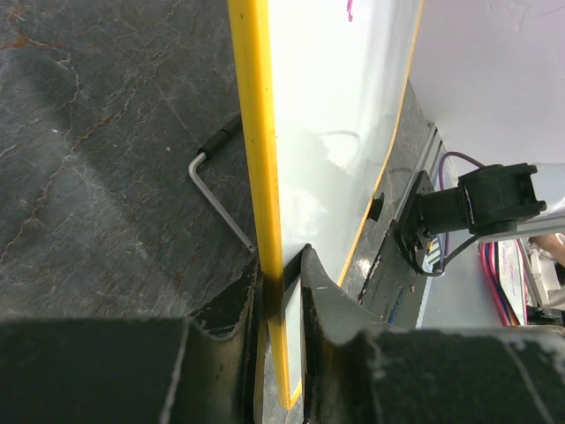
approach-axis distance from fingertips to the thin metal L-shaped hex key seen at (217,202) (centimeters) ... 8.1
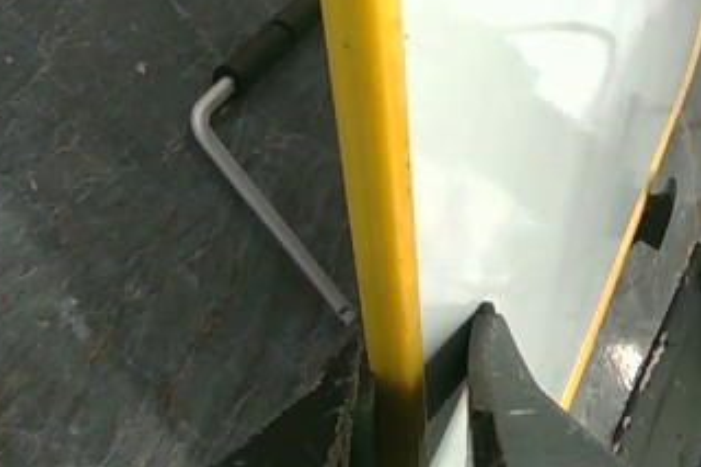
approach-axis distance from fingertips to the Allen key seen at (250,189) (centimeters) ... 8.2
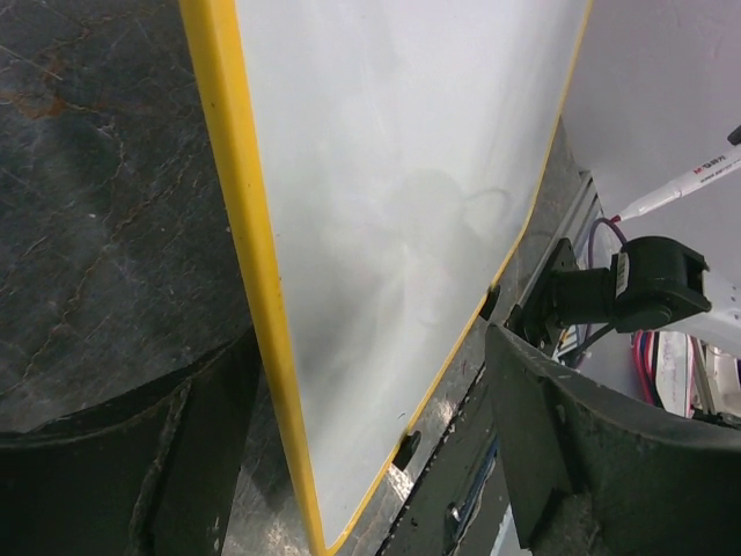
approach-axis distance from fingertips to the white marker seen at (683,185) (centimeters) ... 9.6
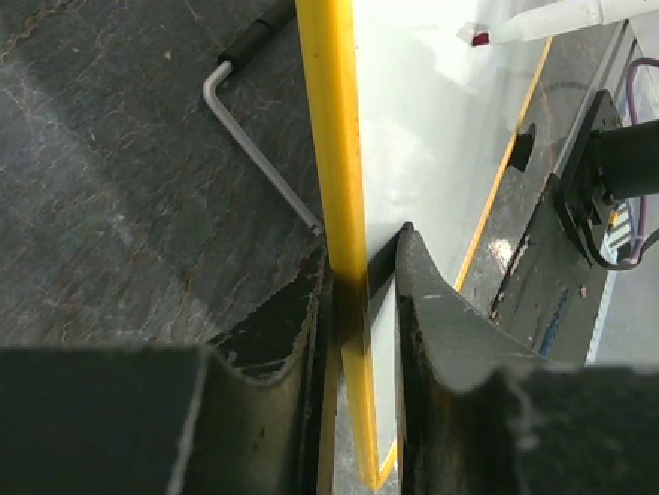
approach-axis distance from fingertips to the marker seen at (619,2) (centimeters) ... 4.9
